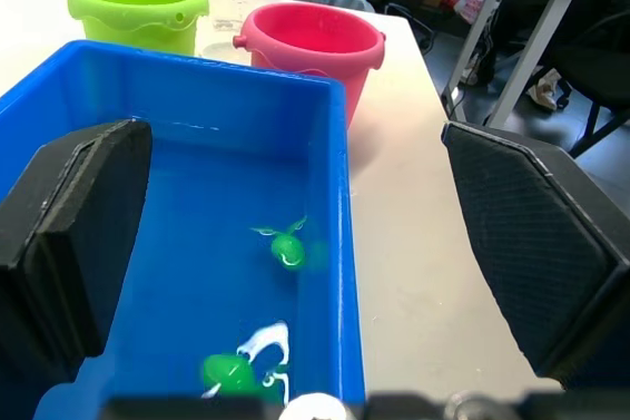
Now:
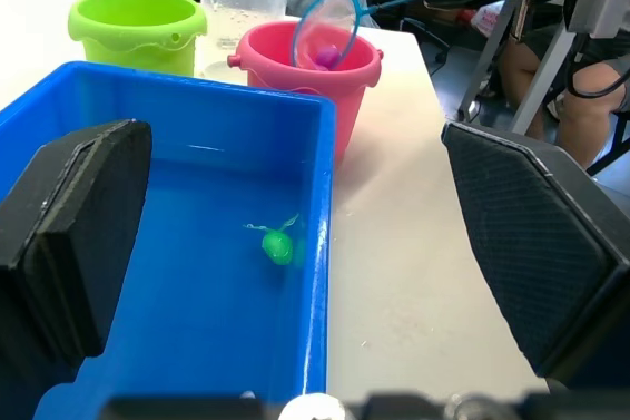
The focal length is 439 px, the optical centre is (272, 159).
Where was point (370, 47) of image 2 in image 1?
[373, 29]
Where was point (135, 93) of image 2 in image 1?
[141, 73]
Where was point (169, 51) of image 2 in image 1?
[173, 31]
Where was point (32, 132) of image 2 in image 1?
[40, 111]
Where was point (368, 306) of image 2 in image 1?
[377, 283]
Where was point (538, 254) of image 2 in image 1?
on the gripper
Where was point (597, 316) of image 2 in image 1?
on the gripper
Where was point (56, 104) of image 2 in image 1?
[62, 83]
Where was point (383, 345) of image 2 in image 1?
[393, 320]
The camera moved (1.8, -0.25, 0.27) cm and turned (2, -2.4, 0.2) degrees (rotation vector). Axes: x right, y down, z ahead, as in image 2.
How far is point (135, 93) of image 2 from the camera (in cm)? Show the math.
Match in image 1: (141, 73)
Lens distortion: small
With the camera's turn undone = (141, 73) rotated by (-2, 2.4, -0.2) degrees = (161, 90)
Disparity in x = 161 - 135 = 26 px
Pixels from centre = 161 - 272 = -111 px
Depth = (focal length * move right - pixels from centre * move ahead) / disparity = (439 * 1.8 - (-111) * 0.27) / 26 = (790.2 - (-29.97)) / 26 = 820.17 / 26 = 31.5 cm
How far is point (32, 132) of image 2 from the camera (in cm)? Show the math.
Match in image 1: (40, 111)
Lens distortion: small
With the camera's turn undone = (40, 111) rotated by (-2, 2.4, -0.2) degrees = (64, 128)
Disparity in x = 64 - 32 = 32 px
Pixels from centre = 64 - 272 = -208 px
Depth = (focal length * move right - pixels from centre * move ahead) / disparity = (439 * 1.8 - (-208) * 0.27) / 32 = (790.2 - (-56.16)) / 32 = 846.36 / 32 = 26.4 cm
